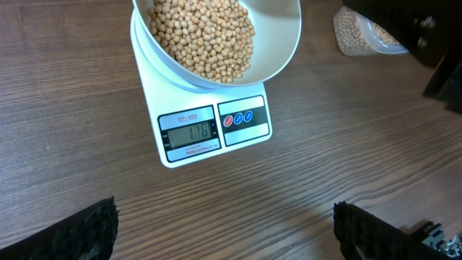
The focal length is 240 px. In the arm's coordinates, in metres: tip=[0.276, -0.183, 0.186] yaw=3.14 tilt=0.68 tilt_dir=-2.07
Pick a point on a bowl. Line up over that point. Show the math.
Bowl: at (275, 14)
Going straight down, the gripper lands at: (170, 178)
Error right in the picture ≈ 0.102 m
Error up in the picture ≈ 0.190 m
Picture right, in the arm's axes = (cos(yaw), sin(yaw)) = (cos(3.14), sin(3.14)) = (-1.000, 0.002)
Picture up, in the arm's axes = (-sin(yaw), cos(yaw)) = (-0.002, -1.000)
Move = error right × picture right + error up × picture up = 0.102 × (-1.000, 0.002) + 0.190 × (-0.002, -1.000) = (-0.102, -0.190) m
Target = tip + move = (0.276, -0.183) + (-0.102, -0.190) = (0.174, -0.373) m
Length of the move = √((-0.102)² + (-0.190)²) = 0.216 m
Lined up to begin with (within 0.02 m)? 0.216 ≥ 0.02, so no
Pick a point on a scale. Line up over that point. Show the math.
Scale: at (209, 121)
Going straight down, the gripper lands at: (170, 178)
Error right in the picture ≈ 0.042 m
Error up in the picture ≈ 0.069 m
Picture right, in the arm's axes = (cos(yaw), sin(yaw)) = (cos(3.14), sin(3.14)) = (-1.000, 0.002)
Picture up, in the arm's axes = (-sin(yaw), cos(yaw)) = (-0.002, -1.000)
Move = error right × picture right + error up × picture up = 0.042 × (-1.000, 0.002) + 0.069 × (-0.002, -1.000) = (-0.042, -0.069) m
Target = tip + move = (0.276, -0.183) + (-0.042, -0.069) = (0.234, -0.252) m
Length of the move = √((-0.042)² + (-0.069)²) = 0.081 m
Lined up to begin with (within 0.02 m)? 0.081 ≥ 0.02, so no
